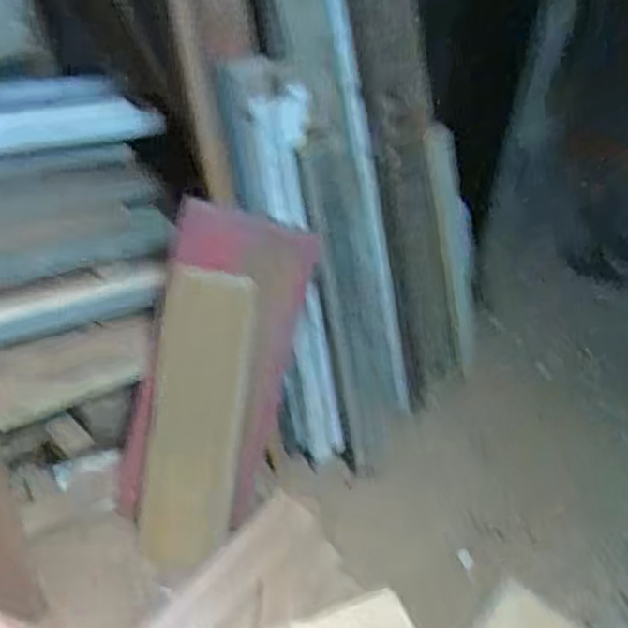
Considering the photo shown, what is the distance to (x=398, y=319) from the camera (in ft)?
5.807

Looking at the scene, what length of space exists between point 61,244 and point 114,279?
0.843 ft

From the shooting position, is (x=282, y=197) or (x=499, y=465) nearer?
(x=282, y=197)

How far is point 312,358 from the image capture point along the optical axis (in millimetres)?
1677

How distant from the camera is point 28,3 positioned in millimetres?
1745

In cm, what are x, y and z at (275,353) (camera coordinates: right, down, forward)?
(-9.1, 9.2, 166.4)

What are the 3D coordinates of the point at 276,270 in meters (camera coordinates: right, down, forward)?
(-0.082, -0.096, 1.571)

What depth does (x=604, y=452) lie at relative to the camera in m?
1.820

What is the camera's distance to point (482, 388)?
185.7 centimetres

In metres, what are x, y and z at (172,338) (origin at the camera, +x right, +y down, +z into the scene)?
(-0.323, 0.057, 1.627)

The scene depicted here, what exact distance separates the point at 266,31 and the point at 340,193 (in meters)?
0.366

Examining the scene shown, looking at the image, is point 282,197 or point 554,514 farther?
point 554,514

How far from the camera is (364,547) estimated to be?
174.6 cm

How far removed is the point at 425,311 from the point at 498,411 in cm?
32.1

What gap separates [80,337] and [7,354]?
6.44 inches

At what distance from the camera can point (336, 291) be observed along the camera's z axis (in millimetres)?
1608

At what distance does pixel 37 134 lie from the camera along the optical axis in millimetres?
1621

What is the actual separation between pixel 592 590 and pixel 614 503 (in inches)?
8.73

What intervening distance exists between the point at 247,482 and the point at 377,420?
1.144 feet

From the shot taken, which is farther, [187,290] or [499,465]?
[499,465]

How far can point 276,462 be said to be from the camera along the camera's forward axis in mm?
1746
